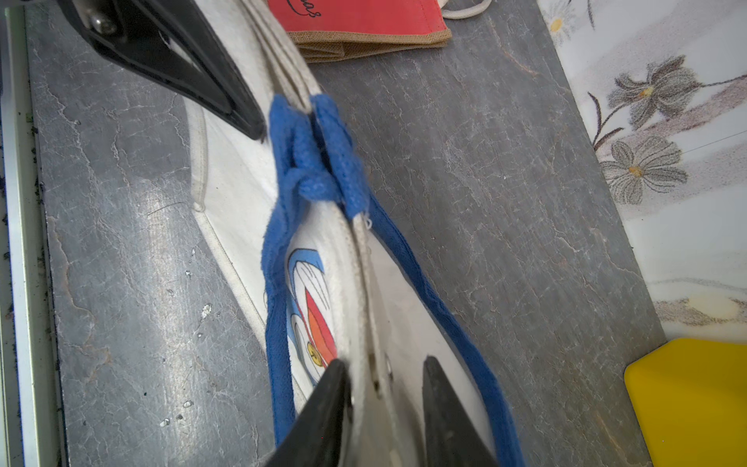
Is the fingertip distance to the canvas bag at pixel (294, 195) shorter than 120 millimetres? Yes or no? -> Yes
